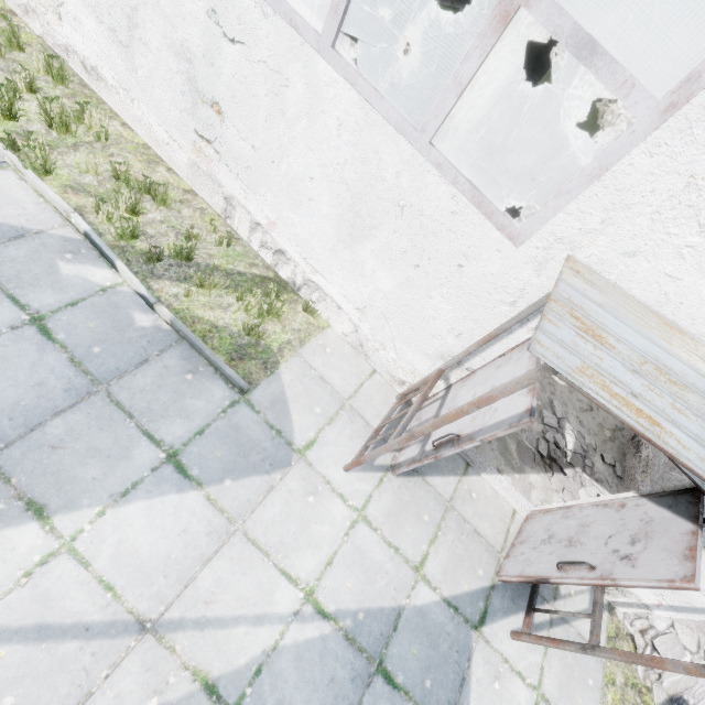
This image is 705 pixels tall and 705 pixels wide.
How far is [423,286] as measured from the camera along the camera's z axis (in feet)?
13.6

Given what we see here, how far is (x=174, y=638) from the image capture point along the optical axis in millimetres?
3012

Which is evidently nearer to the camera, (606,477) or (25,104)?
(25,104)

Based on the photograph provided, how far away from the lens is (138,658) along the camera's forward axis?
9.39 ft

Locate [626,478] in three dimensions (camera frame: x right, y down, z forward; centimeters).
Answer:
(529, 244, 681)

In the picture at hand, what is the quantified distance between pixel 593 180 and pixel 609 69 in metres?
0.70

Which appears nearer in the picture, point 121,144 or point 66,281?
point 66,281

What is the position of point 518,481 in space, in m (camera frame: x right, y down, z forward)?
(2.60, 2.03, 5.53)

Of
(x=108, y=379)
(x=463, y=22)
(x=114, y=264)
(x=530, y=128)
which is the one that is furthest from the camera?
(x=530, y=128)

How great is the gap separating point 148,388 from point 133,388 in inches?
5.2

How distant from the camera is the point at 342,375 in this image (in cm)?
509

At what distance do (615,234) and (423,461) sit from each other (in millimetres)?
2826

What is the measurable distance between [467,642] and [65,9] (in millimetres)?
9761

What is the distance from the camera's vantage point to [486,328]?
13.1ft

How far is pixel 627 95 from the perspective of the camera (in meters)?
2.44

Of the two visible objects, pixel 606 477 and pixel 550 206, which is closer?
pixel 550 206

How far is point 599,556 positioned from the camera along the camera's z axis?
12.3ft

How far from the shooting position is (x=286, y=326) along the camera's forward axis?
5.05 metres

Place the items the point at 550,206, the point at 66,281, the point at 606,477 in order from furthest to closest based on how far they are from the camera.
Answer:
the point at 606,477
the point at 66,281
the point at 550,206

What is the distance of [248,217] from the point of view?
5.14m

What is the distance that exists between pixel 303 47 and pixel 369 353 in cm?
358

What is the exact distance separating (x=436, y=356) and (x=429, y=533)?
2285mm

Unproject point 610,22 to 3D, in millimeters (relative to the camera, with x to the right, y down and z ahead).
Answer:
(10311, -13169, 14070)
